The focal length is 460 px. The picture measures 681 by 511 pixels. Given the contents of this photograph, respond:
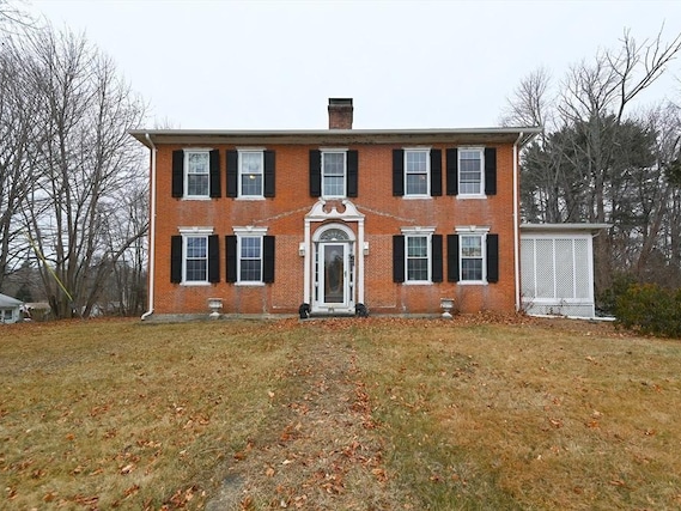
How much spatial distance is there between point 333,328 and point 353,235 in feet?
12.8

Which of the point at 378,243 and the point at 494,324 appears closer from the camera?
the point at 494,324

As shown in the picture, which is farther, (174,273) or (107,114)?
(107,114)

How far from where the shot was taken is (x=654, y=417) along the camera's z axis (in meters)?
5.13

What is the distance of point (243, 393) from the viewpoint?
608 cm

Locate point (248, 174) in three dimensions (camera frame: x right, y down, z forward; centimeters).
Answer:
(-287, -254, 1446)

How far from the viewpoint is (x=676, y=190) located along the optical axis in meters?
23.5

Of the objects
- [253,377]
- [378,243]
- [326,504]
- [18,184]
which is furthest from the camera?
[18,184]

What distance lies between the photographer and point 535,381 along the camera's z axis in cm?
645

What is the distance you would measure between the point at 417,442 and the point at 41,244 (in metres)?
22.0

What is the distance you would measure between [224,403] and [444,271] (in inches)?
377

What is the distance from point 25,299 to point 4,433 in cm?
4584

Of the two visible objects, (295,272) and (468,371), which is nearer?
(468,371)

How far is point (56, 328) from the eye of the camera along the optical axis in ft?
48.1

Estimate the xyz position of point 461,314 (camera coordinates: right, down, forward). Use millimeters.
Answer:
(3631, 1758, 13749)

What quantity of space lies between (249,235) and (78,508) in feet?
36.1

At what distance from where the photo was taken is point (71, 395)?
632 centimetres

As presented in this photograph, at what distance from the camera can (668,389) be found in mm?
6103

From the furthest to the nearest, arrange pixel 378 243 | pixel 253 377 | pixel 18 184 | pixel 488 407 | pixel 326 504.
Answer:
pixel 18 184
pixel 378 243
pixel 253 377
pixel 488 407
pixel 326 504

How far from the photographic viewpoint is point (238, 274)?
14.3m

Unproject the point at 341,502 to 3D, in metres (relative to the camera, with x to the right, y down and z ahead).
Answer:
(0.01, 1.89, 3.55)

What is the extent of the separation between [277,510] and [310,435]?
126 centimetres

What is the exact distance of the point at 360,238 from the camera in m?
14.1
